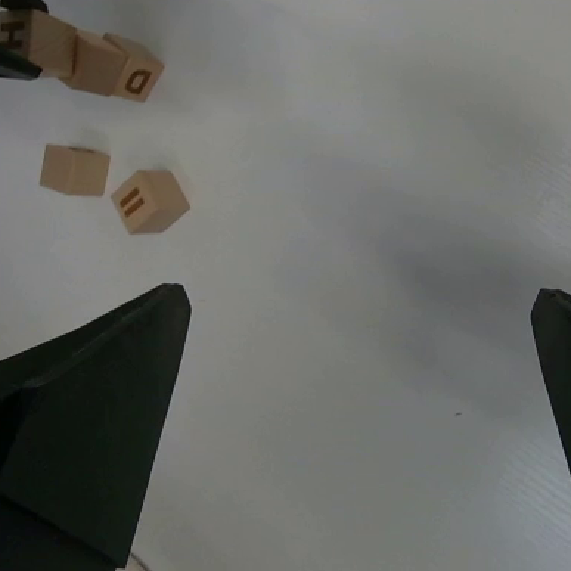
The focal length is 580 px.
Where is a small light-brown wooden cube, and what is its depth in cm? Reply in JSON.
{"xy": [71, 171], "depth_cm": 38.3}
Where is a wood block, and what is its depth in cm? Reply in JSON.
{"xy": [151, 201], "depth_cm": 35.6}
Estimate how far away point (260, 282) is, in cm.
35.9
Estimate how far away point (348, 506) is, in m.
0.338
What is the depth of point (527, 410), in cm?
29.7
